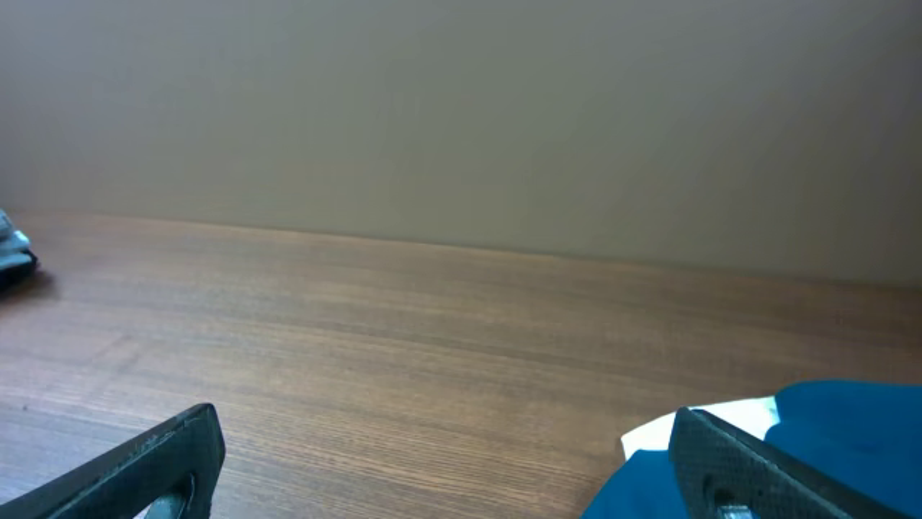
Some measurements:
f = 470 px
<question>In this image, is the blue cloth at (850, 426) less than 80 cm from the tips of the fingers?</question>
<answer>yes</answer>
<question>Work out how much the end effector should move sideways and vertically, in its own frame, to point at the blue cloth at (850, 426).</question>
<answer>right by 27.0 cm, down by 16.6 cm</answer>
